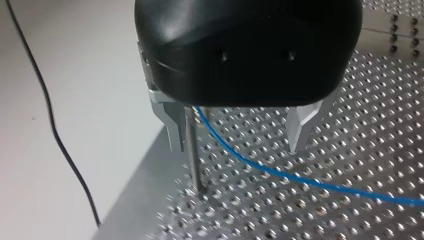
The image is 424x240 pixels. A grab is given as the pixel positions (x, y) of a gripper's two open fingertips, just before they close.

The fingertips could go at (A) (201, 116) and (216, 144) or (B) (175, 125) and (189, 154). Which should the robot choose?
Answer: A

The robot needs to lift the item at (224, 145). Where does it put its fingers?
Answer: [[198, 151], [222, 117]]

